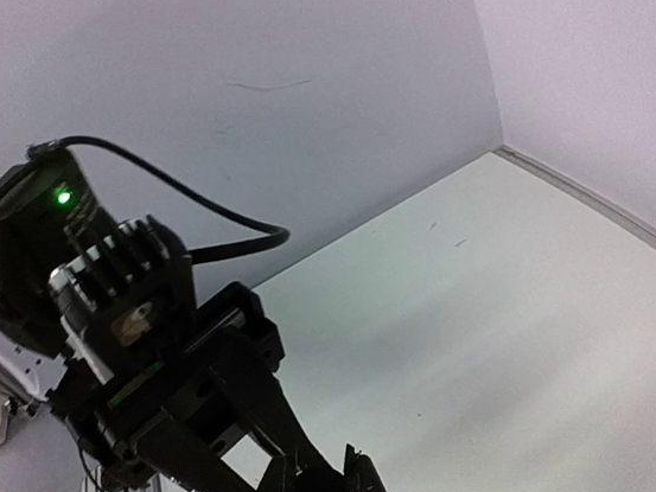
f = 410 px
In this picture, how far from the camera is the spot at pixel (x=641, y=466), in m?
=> around 0.253 m
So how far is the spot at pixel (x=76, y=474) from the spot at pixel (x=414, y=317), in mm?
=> around 549 mm
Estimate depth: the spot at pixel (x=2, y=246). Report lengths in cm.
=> around 14.3 cm
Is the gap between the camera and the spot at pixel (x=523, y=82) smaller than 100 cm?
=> yes
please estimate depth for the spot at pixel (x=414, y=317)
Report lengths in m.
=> around 0.485 m
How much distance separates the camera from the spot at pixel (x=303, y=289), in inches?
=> around 23.6 in
